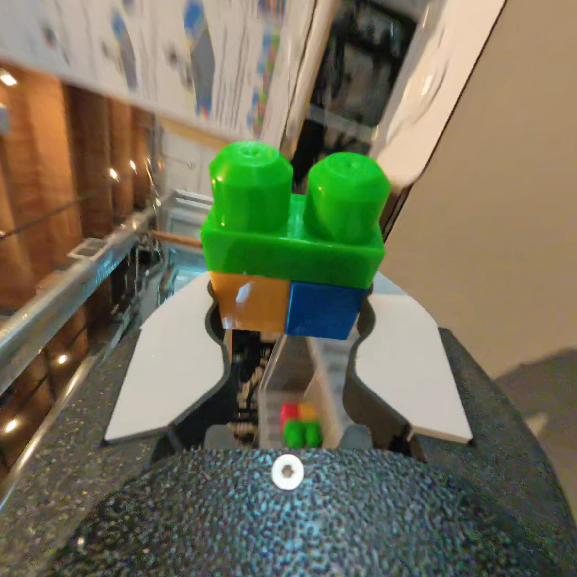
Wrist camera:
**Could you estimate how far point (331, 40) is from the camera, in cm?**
141.2

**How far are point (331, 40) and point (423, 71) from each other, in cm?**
145.3

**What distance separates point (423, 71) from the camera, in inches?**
14.2

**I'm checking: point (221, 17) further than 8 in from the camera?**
Yes

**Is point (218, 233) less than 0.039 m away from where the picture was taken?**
No

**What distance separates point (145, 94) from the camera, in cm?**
40.9

